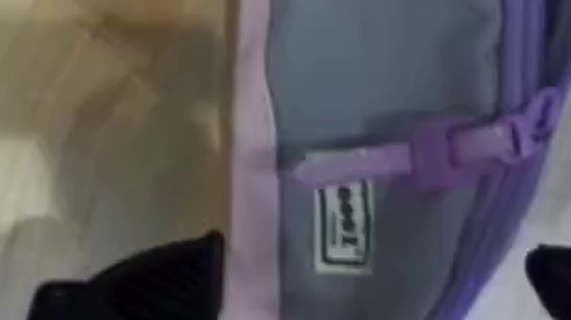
[request] What distance separates pixel x=402, y=223 from the camera, in centimetres? Digits only.
[reply] 18.7
[request] Would pixel x=430, y=238 be more than 9 centimeters from the camera in this shot? Answer yes or no.
[reply] yes
[request] the camera and pixel x=481, y=159 more than 9.9 centimeters apart? Answer yes or no.
[reply] yes
[request] whats closer to the camera pixel x=535, y=146 or pixel x=288, y=164
[reply] pixel x=535, y=146
[request] the depth at pixel x=374, y=113, in centimetres? Digits only.
[reply] 18.8
[request] Check whether the distance from the camera to pixel x=268, y=56 is below 40 centimeters. Answer yes or no.
[reply] yes
